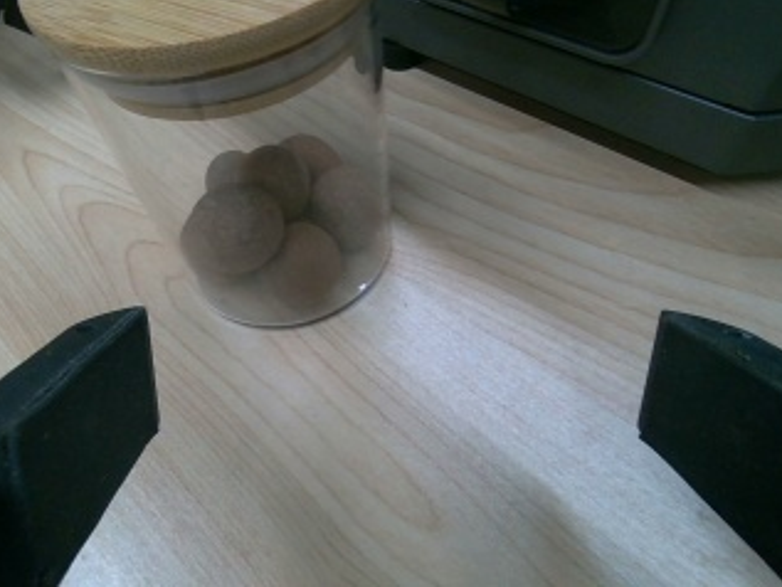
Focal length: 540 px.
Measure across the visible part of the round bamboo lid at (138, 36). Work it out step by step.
Real span ≈ 4.5 cm
Edges: (35, 36), (316, 36)
Span in pixels = 316 - 35 = 281 px
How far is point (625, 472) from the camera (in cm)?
12.0
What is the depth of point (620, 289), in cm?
14.7
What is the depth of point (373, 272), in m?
0.151
